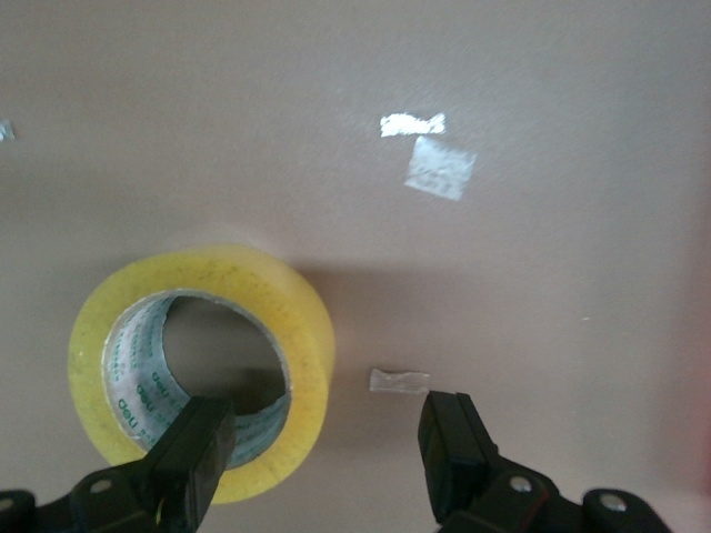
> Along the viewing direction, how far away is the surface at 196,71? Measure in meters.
0.206
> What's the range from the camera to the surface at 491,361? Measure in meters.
0.223
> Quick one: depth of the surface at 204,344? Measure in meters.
0.224
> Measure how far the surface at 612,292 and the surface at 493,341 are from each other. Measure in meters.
0.065
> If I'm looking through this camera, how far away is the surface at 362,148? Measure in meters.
0.209
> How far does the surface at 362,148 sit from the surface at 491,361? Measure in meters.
0.127
